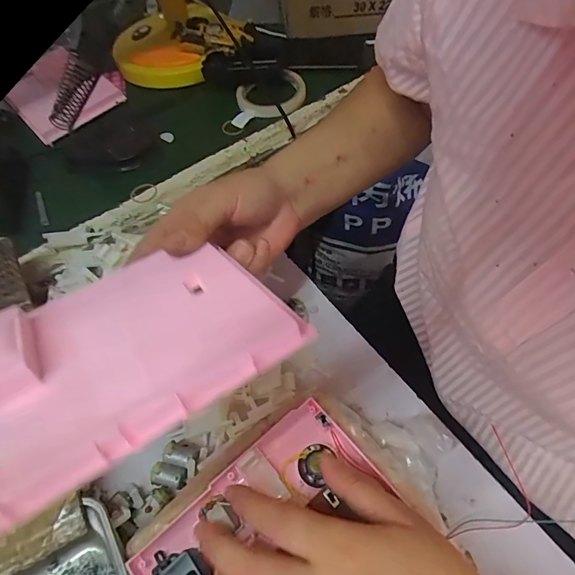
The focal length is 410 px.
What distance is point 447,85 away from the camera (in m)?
0.224

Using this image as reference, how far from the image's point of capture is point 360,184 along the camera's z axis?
36.7 cm

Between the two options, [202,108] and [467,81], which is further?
[202,108]

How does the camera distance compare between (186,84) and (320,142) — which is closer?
(320,142)

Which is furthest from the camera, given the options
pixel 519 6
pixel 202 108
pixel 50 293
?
pixel 202 108

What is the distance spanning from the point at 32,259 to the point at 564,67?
1.529 ft

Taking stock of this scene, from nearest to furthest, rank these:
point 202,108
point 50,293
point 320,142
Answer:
point 320,142 → point 50,293 → point 202,108

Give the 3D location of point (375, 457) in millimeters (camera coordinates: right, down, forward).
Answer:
(61, 118, 283)

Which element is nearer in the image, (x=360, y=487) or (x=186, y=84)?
(x=360, y=487)

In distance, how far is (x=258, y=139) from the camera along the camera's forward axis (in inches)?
20.11

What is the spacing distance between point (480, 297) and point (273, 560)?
19.2 centimetres

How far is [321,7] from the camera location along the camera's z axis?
23.63 inches

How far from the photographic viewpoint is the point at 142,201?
46.6 cm

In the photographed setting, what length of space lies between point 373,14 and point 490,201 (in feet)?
1.749

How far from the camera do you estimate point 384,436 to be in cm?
30.7

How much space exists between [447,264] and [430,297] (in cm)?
6.5

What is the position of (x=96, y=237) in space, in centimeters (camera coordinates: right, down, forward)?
(-20.5, -5.3, 43.6)

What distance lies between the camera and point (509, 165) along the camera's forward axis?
214 mm

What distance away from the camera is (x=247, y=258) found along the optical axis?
0.873ft

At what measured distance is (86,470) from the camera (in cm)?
15.6

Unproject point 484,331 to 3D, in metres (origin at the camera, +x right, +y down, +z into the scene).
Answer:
(0.127, 0.028, 0.263)

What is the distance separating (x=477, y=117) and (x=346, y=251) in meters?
0.661

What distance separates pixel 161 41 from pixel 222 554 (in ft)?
2.217
